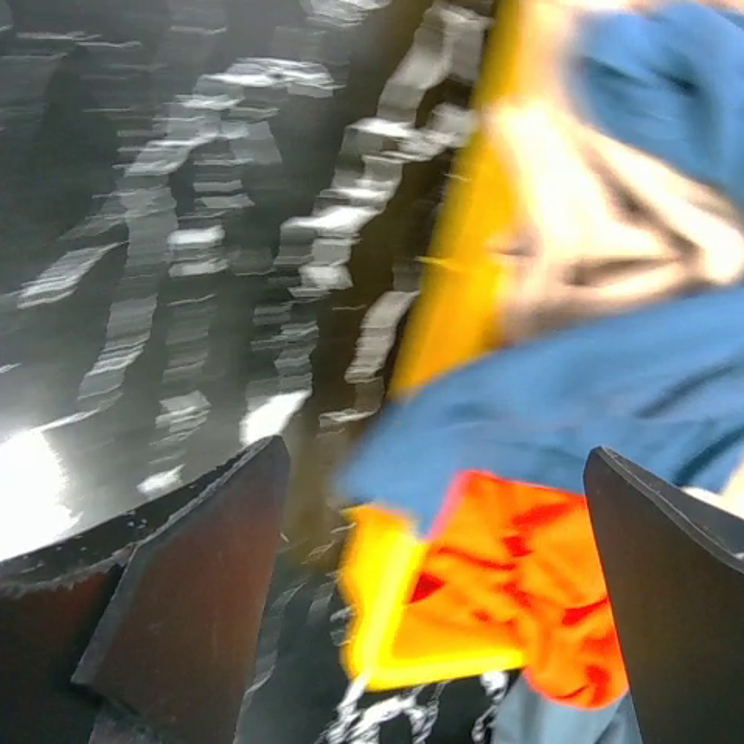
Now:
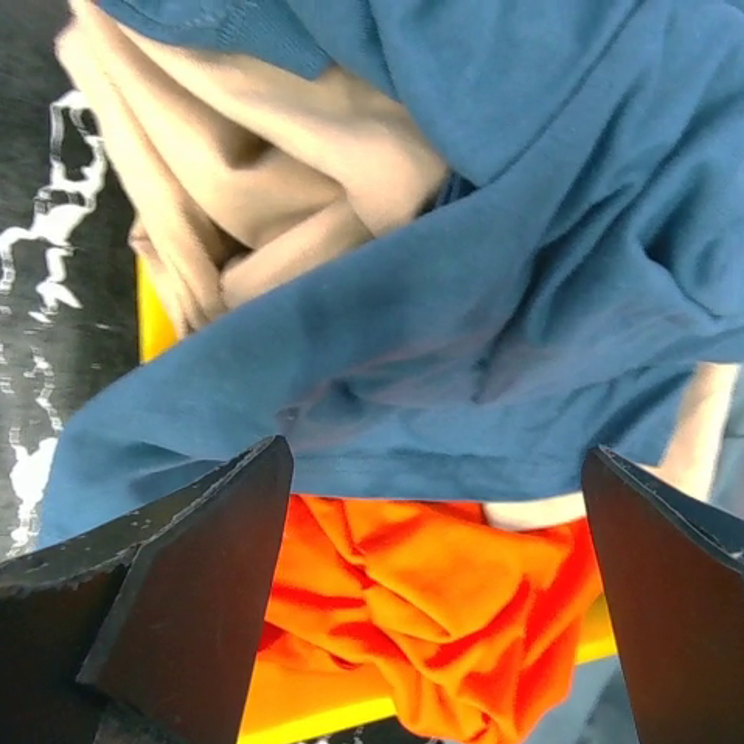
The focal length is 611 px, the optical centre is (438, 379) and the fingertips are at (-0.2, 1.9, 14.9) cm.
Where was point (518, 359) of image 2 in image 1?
[718, 388]
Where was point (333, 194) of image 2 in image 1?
[680, 255]
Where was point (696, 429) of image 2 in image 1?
out of view
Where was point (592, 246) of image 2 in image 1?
out of view
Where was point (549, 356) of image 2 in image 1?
out of view
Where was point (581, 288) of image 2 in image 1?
out of view
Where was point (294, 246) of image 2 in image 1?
[645, 284]
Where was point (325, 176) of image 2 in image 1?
[684, 241]
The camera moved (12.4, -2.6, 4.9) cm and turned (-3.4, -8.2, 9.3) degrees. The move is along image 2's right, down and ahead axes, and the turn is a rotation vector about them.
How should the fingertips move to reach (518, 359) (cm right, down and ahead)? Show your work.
In image 1: (718, 388)
Lens distortion: small
Without the rotation = (718, 388) rotated by (3.4, 8.2, -9.3) degrees = (827, 294)
Parallax in x = 827 − 518 = 309 px
Pixels from centre = 827 − 438 = 389 px
Depth = (focal length × move right − pixels from centre × move ahead) ÷ parallax = (611 × 12.4 − 389 × 4.9) ÷ 309 = (7576.4 − 1906.1) ÷ 309 = 5670.3 ÷ 309 = 18.4 cm
Right of the camera = (x − centre x) × depth ÷ focal length = (518 − 438) × 18.4 ÷ 611 = 2.4 cm
Down from the camera = (y − centre y) × depth ÷ focal length = (359 − 379) × 18.4 ÷ 611 = -0.6 cm
From the fingertips = (right, down, depth) − fingertips = (2.4, -0.6, 18.4) − (-0.2, 1.9, 14.9) = (2.6, -2.5, 3.5) cm
Between the fingers? no
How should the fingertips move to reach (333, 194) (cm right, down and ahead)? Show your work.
In image 1: (680, 255)
Lens distortion: small
Without the rotation = (680, 255) rotated by (3.4, 8.2, -9.3) degrees = (764, 158)
Parallax in x = 764 − 333 = 431 px
Pixels from centre = 764 − 438 = 326 px
Depth = (focal length × move right − pixels from centre × move ahead) ÷ parallax = (611 × 12.4 − 326 × 4.9) ÷ 431 = (7576.4 − 1597.4) ÷ 431 = 5979 ÷ 431 = 13.9 cm
Right of the camera = (x − centre x) × depth ÷ focal length = (333 − 438) × 13.9 ÷ 611 = -2.4 cm
Down from the camera = (y − centre y) × depth ÷ focal length = (194 − 379) × 13.9 ÷ 611 = -4.2 cm
From the fingertips = (right, down, depth) − fingertips = (-2.4, -4.2, 13.9) − (-0.2, 1.9, 14.9) = (-2.2, -6.1, -1.0) cm
Between the fingers? no
